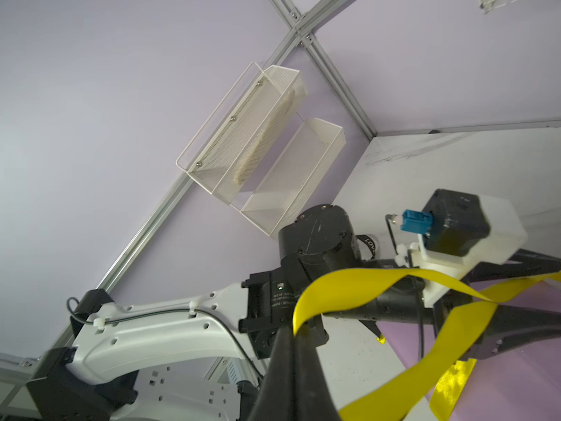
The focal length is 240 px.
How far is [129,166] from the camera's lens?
1.839ft

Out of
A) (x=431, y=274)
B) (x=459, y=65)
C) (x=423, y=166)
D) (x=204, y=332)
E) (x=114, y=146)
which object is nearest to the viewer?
(x=431, y=274)

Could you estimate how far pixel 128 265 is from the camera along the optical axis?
58.3 centimetres

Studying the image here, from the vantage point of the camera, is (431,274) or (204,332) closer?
(431,274)

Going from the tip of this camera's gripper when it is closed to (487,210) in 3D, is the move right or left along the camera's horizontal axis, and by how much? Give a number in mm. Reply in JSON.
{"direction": "right", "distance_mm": 124}

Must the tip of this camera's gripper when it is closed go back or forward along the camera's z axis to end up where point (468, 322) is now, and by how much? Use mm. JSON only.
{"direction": "forward", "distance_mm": 76}

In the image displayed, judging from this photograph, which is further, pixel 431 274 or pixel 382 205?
pixel 382 205

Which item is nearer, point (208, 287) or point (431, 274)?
point (431, 274)

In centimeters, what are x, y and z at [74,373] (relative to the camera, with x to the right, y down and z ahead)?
(-21.8, 16.1, 26.5)

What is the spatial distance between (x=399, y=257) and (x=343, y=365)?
37.0cm

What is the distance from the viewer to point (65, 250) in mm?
543

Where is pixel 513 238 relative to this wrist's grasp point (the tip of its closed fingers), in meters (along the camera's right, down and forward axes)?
(0.131, -0.033, 0.035)

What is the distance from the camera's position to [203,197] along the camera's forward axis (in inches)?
25.07

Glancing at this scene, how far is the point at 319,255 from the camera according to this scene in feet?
0.64

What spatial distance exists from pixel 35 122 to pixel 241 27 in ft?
1.58

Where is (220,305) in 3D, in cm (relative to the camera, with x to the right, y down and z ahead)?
(-6.6, 9.8, 26.5)

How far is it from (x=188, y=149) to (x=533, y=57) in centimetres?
70.7

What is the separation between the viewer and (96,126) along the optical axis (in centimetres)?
52.1

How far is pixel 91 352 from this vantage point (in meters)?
0.27

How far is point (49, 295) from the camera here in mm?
550

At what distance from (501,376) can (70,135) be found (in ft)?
2.49

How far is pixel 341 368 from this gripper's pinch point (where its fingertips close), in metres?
0.46

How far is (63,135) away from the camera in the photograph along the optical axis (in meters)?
0.50

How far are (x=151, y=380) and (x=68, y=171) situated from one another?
435mm

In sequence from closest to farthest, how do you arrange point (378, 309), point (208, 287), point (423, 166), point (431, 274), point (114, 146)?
point (431, 274), point (378, 309), point (114, 146), point (423, 166), point (208, 287)

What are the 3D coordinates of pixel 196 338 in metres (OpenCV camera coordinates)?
(-0.088, 0.125, 0.255)

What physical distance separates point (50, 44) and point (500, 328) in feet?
2.53
